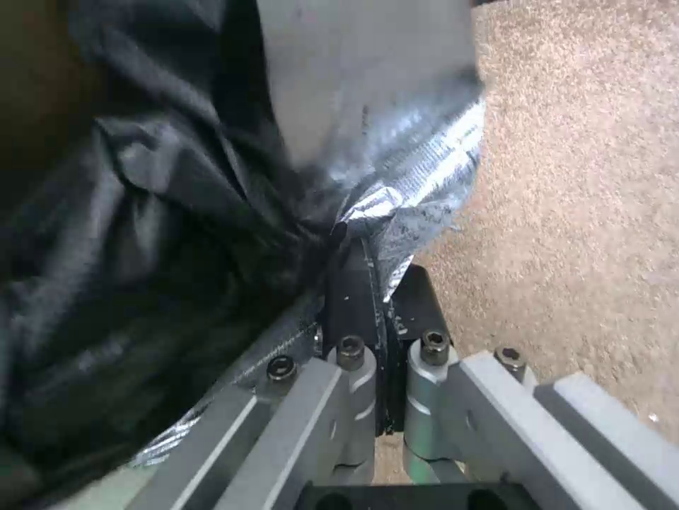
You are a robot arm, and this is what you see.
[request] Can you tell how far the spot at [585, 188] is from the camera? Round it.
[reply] I'd say 34 centimeters.
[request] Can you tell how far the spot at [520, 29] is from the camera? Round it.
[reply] I'd say 42 centimeters.
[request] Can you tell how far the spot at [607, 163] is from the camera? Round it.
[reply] I'd say 34 centimeters.
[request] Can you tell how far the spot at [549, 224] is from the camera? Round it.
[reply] I'd say 33 centimeters.
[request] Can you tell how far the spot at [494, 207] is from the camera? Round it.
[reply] I'd say 35 centimeters.
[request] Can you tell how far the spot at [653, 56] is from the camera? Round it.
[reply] I'd say 38 centimeters.
